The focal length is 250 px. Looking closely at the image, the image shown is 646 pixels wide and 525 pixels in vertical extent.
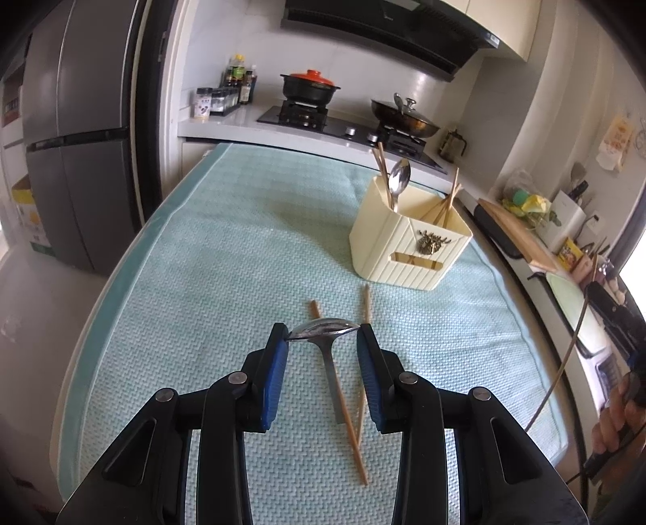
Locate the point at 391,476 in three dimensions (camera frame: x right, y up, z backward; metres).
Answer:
(0.072, -0.214, -0.181)

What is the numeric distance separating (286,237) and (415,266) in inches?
8.30

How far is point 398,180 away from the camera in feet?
1.234

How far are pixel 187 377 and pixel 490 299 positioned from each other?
22.06 inches

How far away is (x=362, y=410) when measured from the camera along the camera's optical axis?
23.4 centimetres

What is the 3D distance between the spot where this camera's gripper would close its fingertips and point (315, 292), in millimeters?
216

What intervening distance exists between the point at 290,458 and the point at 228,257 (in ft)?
0.907

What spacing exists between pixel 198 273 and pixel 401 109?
2.759 ft

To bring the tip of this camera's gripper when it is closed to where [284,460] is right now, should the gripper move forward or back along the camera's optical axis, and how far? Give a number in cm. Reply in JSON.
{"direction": "forward", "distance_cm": 5.0}

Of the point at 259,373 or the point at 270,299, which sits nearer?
the point at 259,373

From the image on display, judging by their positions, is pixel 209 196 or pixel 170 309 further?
pixel 209 196

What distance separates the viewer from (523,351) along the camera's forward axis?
358 millimetres

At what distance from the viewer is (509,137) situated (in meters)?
0.756

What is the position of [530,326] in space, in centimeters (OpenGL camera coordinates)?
(49.5, -13.9, -42.2)

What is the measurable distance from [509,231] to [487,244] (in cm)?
9.2

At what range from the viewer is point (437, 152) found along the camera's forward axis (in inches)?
47.97

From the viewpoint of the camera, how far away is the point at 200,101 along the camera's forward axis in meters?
0.615

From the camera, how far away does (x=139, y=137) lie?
1.825 feet

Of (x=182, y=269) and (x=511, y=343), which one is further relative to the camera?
(x=511, y=343)

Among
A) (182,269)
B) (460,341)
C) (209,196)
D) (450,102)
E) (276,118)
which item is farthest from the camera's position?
(450,102)

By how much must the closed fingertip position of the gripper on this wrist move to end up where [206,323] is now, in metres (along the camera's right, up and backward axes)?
(-0.133, -0.030, -0.135)

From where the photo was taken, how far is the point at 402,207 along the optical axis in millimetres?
423

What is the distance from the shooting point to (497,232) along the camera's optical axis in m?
0.623

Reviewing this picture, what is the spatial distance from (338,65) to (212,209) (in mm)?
1078

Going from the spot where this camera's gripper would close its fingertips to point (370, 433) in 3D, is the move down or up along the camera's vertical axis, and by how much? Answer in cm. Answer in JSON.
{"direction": "down", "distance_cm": 14.0}

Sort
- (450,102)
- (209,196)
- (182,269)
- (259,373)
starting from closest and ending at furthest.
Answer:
(259,373) < (182,269) < (209,196) < (450,102)

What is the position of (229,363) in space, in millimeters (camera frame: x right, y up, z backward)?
(-98, -102, -242)
